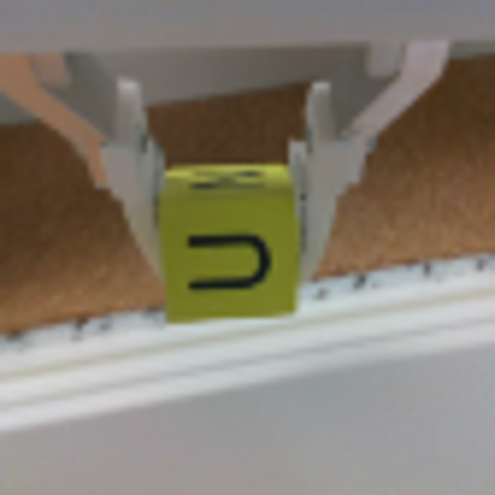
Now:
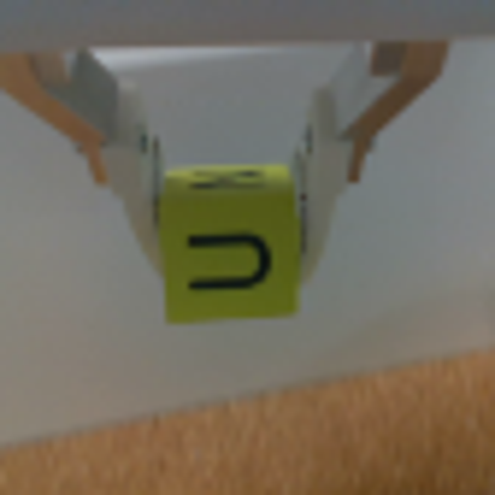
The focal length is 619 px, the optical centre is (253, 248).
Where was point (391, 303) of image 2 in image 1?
out of view
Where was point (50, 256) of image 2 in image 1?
out of view
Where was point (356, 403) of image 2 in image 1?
out of view
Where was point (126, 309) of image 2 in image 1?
out of view
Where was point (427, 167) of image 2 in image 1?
out of view
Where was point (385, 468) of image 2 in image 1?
out of view
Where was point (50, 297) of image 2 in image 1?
out of view
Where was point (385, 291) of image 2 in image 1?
out of view
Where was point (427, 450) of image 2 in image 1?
out of view
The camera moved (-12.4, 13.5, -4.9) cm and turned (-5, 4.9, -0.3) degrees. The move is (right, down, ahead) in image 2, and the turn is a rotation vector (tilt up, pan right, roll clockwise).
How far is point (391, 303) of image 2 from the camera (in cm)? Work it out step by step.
Same point in image 1: out of view, so can't triangulate
Estimated depth: about 38.9 cm
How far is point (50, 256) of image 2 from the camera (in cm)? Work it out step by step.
Same point in image 1: out of view, so can't triangulate
Estimated depth: about 31.2 cm
